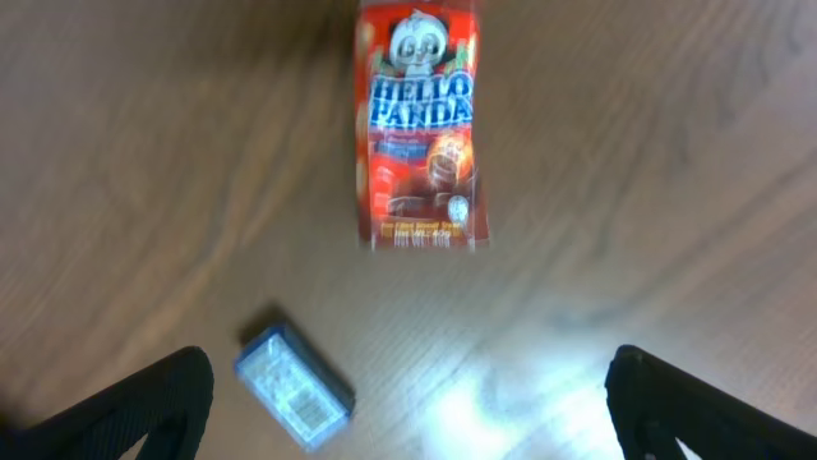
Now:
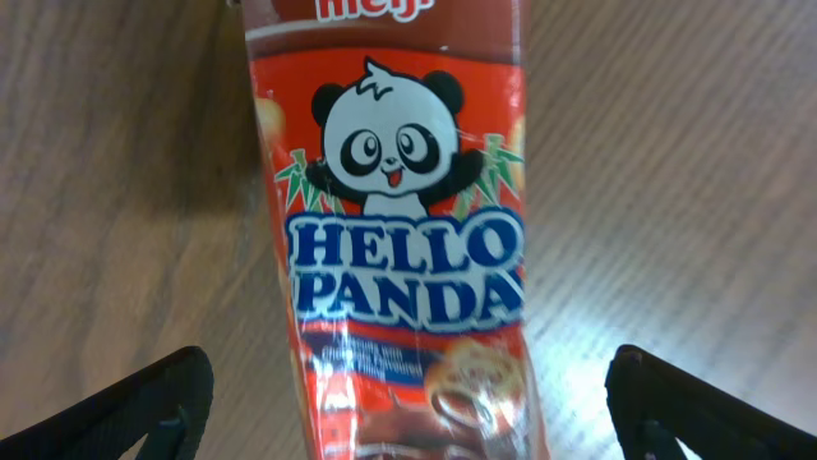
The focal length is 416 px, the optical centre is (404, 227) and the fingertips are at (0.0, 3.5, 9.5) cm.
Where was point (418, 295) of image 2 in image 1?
[426, 111]
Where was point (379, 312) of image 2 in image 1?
[408, 122]
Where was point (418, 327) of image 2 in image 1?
[426, 125]
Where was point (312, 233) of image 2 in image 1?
[382, 82]
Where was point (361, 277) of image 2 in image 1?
[402, 105]
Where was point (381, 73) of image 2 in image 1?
[418, 12]
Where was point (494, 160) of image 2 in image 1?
[462, 49]
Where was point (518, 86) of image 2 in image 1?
[473, 20]
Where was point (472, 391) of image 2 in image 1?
[449, 155]
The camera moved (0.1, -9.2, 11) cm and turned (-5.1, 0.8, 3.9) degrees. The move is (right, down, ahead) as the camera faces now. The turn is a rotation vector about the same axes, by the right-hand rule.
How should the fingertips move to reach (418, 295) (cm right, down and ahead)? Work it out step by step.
In image 1: (426, 111)
Lens distortion: small
Corrected for the turn = (426, 111) rotated by (5.1, -0.8, -3.9) degrees = (411, 69)
Parallax in y = 69 − 295 = -226 px
Pixels from centre = 69 − 227 = -158 px
Depth = (focal length × move down − pixels from centre × move ahead) ÷ parallax = (416 × (-9.2) − (-158) × 11) ÷ (-226) = (-3827.2 − (-1738)) ÷ (-226) = -2089.2 ÷ (-226) = 9.2 cm
Right of the camera = (x − centre x) × depth ÷ focal length = (418 − 404) × 9.2 ÷ 416 = 0.3 cm
Down from the camera = (y − centre y) × depth ÷ focal length = (295 − 227) × 9.2 ÷ 416 = 1.5 cm
Offset = (right, down, depth) − fingertips = (0.3, 1.5, 9.2) − (0.0, 3.5, 9.5) = (0.3, -2.0, -0.3) cm
Would closing now pinch that exact spot? no
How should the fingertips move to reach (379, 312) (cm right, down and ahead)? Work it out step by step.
In image 1: (408, 122)
Lens distortion: small
Corrected for the turn = (408, 122) rotated by (5.1, -0.8, -3.9) degrees = (394, 82)
Parallax in y = 82 − 312 = -230 px
Pixels from centre = 82 − 227 = -145 px
Depth = (focal length × move down − pixels from centre × move ahead) ÷ parallax = (416 × (-9.2) − (-145) × 11) ÷ (-230) = (-3827.2 − (-1595)) ÷ (-230) = -2232.2 ÷ (-230) = 9.7 cm
Right of the camera = (x − centre x) × depth ÷ focal length = (379 − 404) × 9.7 ÷ 416 = -0.6 cm
Down from the camera = (y − centre y) × depth ÷ focal length = (312 − 227) × 9.7 ÷ 416 = 2.0 cm
Offset = (right, down, depth) − fingertips = (-0.6, 2.0, 9.7) − (0.0, 3.5, 9.5) = (-0.6, -1.5, 0.2) cm
Would closing now pinch that exact spot? maybe
